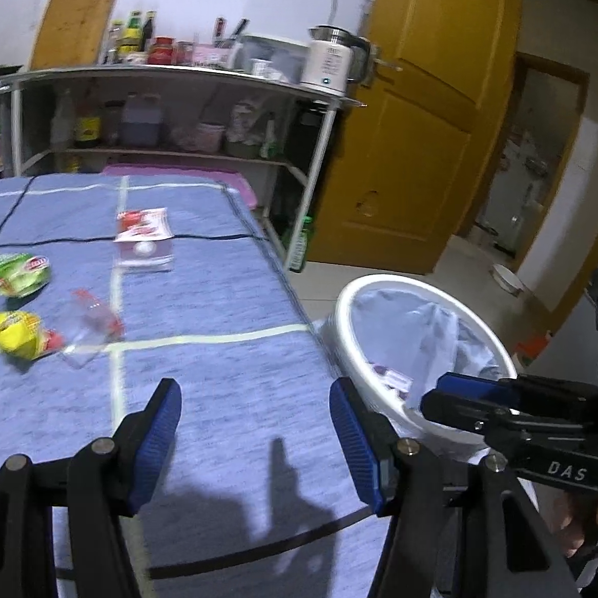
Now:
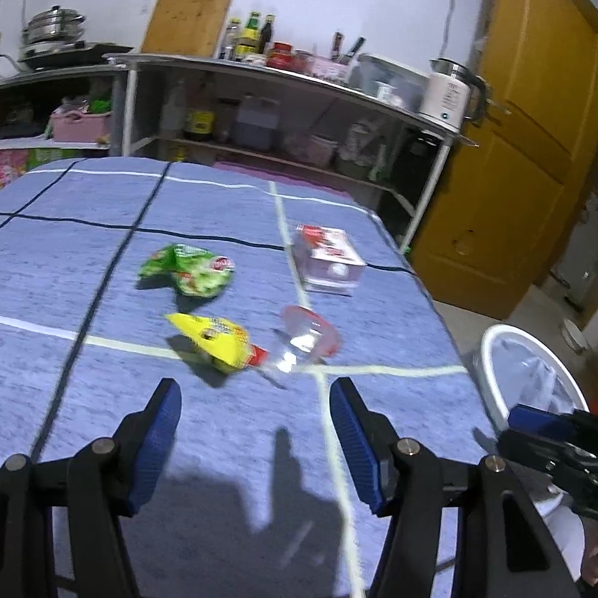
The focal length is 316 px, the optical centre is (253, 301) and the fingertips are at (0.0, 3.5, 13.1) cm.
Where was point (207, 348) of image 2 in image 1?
out of view
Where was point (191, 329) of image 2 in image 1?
out of view
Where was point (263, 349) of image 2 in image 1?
[59, 334]
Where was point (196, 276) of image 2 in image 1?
[12, 279]
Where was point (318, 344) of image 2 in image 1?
[99, 322]
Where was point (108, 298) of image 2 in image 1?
out of view
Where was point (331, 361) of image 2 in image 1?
[128, 337]
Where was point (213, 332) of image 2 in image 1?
[5, 324]
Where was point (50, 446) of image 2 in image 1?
out of view
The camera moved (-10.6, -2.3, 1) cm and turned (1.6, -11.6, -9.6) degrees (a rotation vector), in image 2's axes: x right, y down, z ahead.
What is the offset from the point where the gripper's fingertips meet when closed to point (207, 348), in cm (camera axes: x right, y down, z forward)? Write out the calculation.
Match in image 1: out of view, so can't triangulate
Depth ≈ 17.2 cm
Right of the camera = (x - centre x) * depth / focal length = (207 - 253) * 17.2 / 316 = -2.5 cm
Down from the camera = (y - centre y) * depth / focal length = (348 - 301) * 17.2 / 316 = 2.6 cm
From the fingertips = (right, down, depth) - fingertips = (-2.5, 2.6, 17.2) - (0.0, 3.5, 13.1) = (-2.5, -0.9, 4.1) cm
Would the fingertips close on that exact spot? no
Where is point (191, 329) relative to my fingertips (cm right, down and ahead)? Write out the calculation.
Match in image 1: out of view, so can't triangulate
Depth ≈ 18.0 cm
Right of the camera = (x - centre x) * depth / focal length = (191 - 253) * 18.0 / 316 = -3.5 cm
Down from the camera = (y - centre y) * depth / focal length = (329 - 301) * 18.0 / 316 = 1.6 cm
From the fingertips = (right, down, depth) - fingertips = (-3.5, 1.6, 18.0) - (0.0, 3.5, 13.1) = (-3.5, -1.9, 4.9) cm
Would the fingertips close on that exact spot? no
